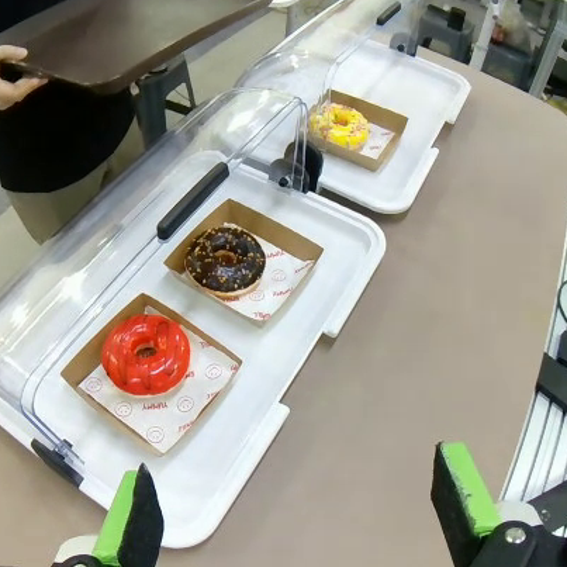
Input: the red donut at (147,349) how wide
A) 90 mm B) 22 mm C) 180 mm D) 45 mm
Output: A
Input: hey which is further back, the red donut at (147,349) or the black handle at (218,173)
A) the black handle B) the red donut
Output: B
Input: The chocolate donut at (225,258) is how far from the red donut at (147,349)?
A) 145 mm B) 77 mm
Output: A
